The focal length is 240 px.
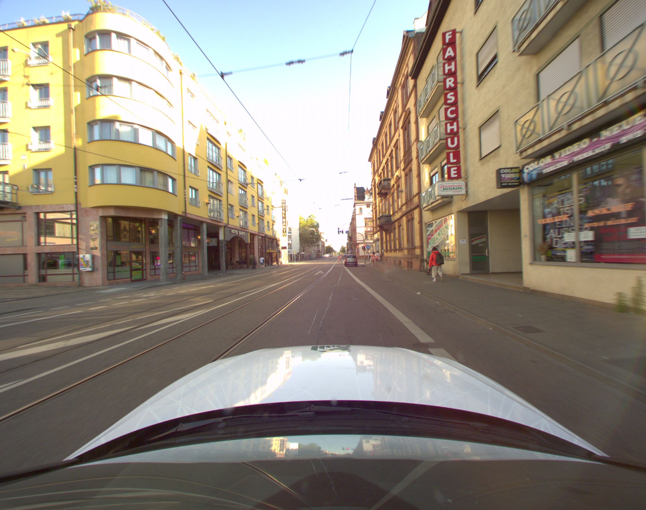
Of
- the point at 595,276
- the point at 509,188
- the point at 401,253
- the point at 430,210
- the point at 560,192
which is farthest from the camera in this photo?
the point at 401,253

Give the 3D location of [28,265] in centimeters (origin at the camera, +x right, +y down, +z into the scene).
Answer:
(-1991, 80, 1609)

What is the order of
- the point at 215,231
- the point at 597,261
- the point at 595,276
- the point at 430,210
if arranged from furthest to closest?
1. the point at 215,231
2. the point at 430,210
3. the point at 597,261
4. the point at 595,276

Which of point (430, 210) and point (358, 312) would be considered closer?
point (358, 312)

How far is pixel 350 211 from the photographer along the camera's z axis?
253 feet

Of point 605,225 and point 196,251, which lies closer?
point 605,225

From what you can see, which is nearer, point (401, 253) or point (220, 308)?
point (220, 308)

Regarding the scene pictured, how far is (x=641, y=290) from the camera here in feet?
15.0

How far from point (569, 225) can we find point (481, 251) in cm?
543

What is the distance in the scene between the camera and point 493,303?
21.6 ft

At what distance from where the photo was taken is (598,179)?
5.64 meters

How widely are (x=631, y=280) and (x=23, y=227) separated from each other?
2809 cm

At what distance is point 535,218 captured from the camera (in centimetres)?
724

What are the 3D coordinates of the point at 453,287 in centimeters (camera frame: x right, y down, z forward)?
(494, 130, 945)

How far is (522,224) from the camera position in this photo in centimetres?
744

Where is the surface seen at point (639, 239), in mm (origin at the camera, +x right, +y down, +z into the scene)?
(6195, -267, 4805)

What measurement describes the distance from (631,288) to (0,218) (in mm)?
29270

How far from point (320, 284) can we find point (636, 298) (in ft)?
35.8

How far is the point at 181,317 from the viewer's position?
24.8 ft

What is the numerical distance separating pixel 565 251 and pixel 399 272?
36.1 feet

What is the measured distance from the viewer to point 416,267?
1755cm

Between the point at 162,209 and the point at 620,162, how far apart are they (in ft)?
69.4

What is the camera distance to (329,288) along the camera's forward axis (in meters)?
11.6
